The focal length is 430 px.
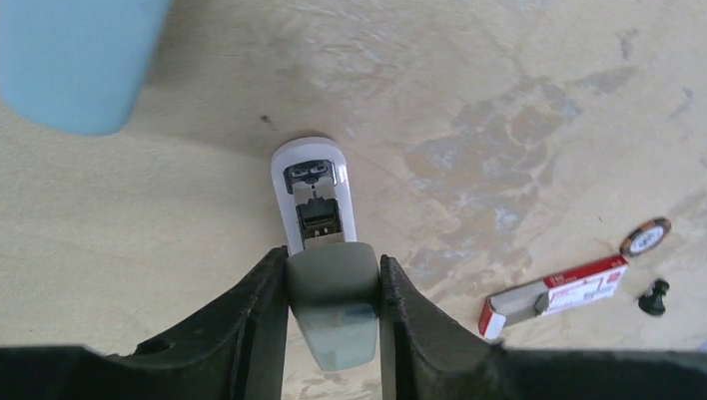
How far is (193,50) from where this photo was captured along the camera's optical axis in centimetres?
13.4

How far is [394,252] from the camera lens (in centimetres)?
23.6

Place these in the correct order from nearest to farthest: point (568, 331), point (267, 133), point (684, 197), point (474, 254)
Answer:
1. point (267, 133)
2. point (474, 254)
3. point (684, 197)
4. point (568, 331)

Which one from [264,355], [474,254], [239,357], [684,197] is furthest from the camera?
[684,197]

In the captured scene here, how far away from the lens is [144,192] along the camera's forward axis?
0.164m

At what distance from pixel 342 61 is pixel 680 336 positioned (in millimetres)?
602

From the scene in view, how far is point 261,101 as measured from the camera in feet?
0.500

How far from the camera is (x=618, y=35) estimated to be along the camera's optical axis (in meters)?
0.179

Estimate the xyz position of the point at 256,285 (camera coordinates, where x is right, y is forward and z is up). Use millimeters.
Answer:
(-24, 108, -21)

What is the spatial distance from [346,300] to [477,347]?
60 millimetres

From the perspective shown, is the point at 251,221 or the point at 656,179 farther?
the point at 656,179

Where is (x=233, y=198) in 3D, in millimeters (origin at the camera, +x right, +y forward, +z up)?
(-50, 178, 1)

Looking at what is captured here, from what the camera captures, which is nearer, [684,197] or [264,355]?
[264,355]

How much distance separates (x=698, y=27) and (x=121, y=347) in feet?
1.046

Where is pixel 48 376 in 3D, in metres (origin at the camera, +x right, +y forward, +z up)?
(-0.025, 0.035, -0.014)

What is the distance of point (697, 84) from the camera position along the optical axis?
21.5 centimetres

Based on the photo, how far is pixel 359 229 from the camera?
0.704ft

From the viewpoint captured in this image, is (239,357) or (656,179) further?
(656,179)

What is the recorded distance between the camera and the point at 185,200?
0.564ft

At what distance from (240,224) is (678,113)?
0.774 ft

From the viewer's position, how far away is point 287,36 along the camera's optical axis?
13.9 cm

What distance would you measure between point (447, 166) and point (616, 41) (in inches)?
3.52

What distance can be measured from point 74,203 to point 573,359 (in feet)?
0.571
